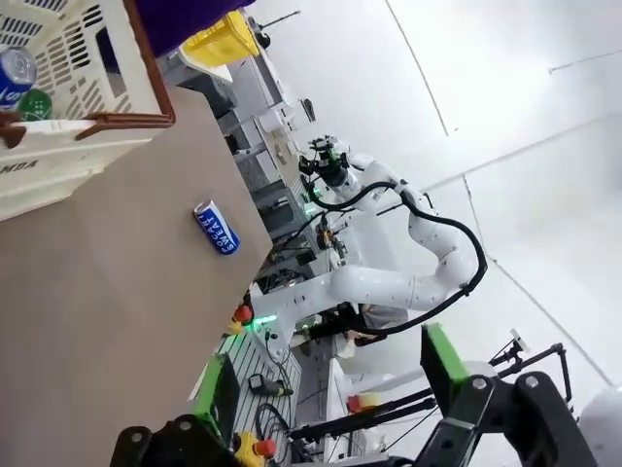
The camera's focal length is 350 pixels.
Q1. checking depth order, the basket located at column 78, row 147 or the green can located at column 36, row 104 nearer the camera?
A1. basket

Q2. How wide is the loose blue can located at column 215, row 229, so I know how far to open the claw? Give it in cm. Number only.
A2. 5.6

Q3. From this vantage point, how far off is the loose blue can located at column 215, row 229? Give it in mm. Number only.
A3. 780

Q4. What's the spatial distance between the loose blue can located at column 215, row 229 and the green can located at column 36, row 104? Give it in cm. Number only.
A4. 49.9

